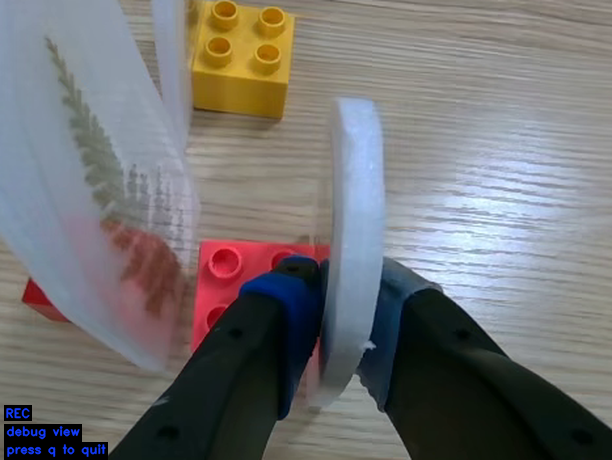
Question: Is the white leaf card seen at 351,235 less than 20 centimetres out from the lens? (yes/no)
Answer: yes

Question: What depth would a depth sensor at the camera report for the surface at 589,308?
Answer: It's 17.6 centimetres away.

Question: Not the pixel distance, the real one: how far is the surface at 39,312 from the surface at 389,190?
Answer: About 12.5 centimetres apart.

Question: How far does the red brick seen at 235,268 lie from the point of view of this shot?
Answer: Around 15.6 centimetres.

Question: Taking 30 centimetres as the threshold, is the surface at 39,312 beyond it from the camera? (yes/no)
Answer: no

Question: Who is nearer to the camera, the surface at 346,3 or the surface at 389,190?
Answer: The surface at 389,190 is the nearer one.

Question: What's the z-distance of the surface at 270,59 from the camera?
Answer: 18.0 centimetres.

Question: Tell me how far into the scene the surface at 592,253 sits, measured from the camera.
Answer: Around 18.5 centimetres.

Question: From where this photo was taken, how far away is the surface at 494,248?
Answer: Looks like 18.3 centimetres.

